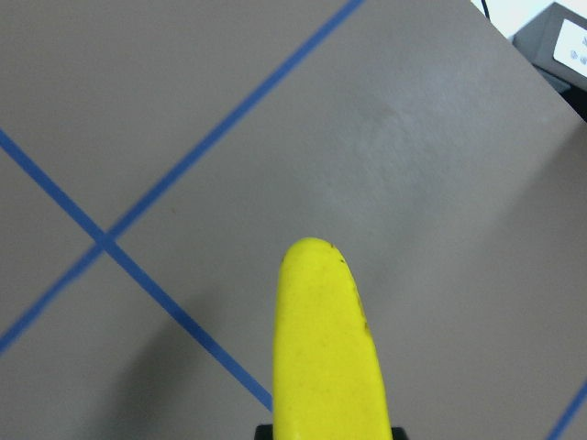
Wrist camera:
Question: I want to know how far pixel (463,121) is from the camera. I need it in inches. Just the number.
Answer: 15.7

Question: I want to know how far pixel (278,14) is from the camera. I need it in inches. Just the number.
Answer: 15.0

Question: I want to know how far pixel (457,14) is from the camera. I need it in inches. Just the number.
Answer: 15.9

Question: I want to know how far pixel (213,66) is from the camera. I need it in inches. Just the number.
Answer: 14.6

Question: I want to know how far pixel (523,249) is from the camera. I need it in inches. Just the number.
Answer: 15.8

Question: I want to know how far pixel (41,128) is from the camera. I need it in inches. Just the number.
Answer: 13.7

